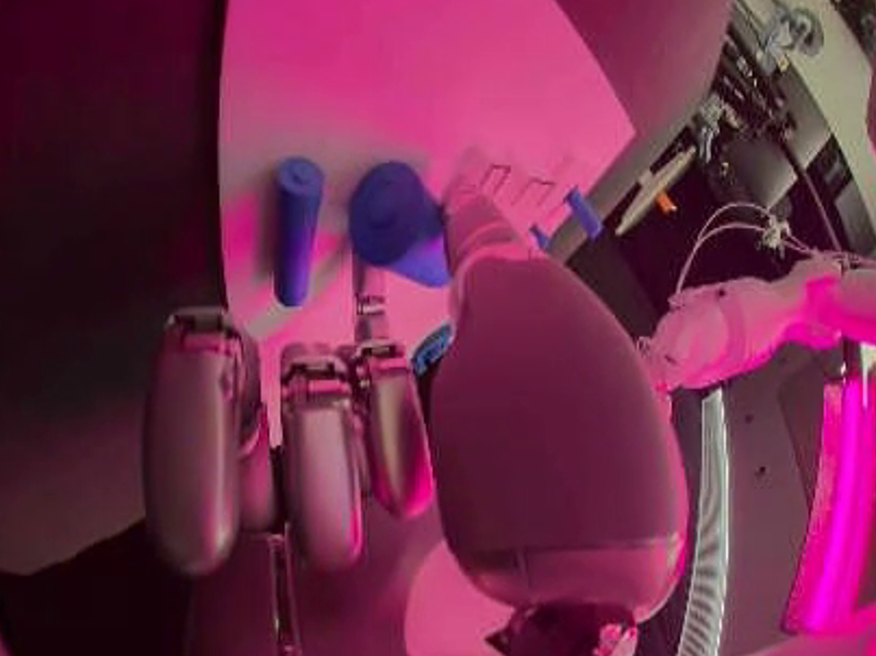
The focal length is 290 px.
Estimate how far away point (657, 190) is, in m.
1.152
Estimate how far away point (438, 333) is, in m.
0.362
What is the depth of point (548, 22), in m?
0.094
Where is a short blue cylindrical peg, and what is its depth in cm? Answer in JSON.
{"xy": [296, 229], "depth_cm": 8.3}
